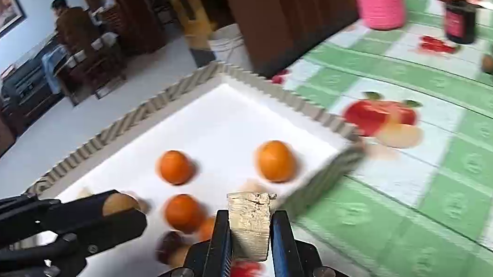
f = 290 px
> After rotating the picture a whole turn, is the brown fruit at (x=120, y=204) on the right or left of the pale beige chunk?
Left.
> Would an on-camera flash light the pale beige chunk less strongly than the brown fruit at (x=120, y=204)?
No.
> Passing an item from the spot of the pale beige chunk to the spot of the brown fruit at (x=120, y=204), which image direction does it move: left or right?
Left.
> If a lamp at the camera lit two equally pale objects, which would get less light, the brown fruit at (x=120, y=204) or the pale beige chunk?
The brown fruit.
